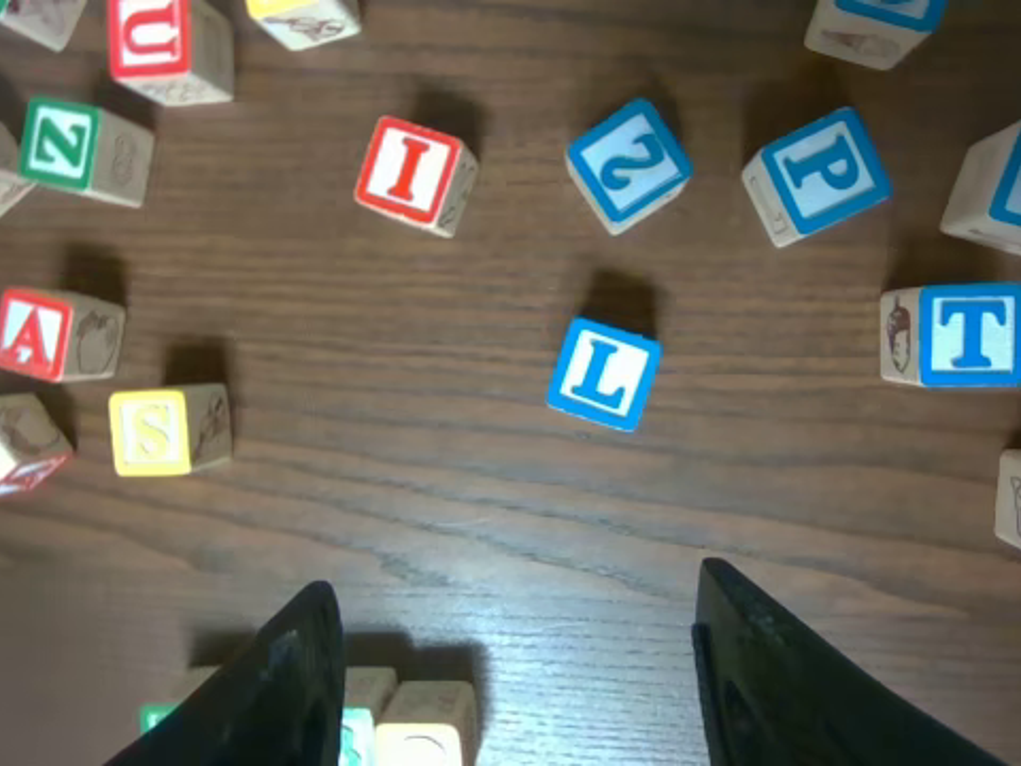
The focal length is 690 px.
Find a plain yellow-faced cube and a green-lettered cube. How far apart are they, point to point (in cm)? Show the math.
Plain yellow-faced cube: at (169, 422), depth: about 24.4 cm
Green-lettered cube: at (88, 150), depth: about 24.3 cm
Difference in the image plane: about 10.1 cm
Depth difference = 24.4 - 24.3 = 0.1 cm
Straight-line distance = sqrt(difference in the image plane^2 + depth difference^2) = sqrt(10.1^2 + 0.1^2) = 10.1 cm
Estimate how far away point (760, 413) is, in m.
0.244
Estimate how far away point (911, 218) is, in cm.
23.2
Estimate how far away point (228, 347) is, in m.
0.272
